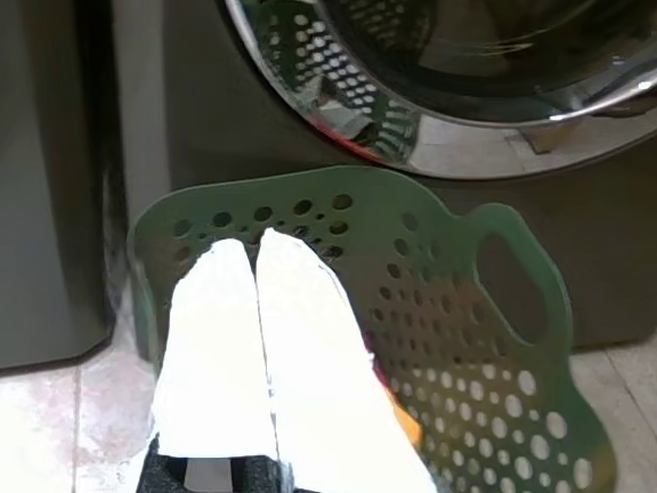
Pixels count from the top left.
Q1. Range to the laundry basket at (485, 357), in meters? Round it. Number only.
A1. 0.63

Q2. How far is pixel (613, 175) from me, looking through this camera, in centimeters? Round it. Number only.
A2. 76

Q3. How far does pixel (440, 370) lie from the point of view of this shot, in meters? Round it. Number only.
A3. 0.69

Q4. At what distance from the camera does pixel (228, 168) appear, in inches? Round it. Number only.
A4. 26

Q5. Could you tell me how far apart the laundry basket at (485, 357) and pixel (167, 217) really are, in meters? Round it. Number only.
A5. 0.29

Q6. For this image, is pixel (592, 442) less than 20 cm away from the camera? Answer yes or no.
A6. no

